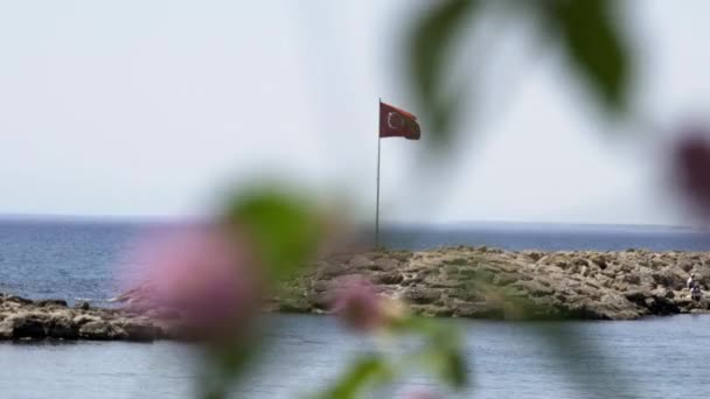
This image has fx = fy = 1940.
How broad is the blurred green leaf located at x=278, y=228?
~38 millimeters
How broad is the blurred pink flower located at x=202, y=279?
~53 millimeters
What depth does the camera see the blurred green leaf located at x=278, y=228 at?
~813 millimeters
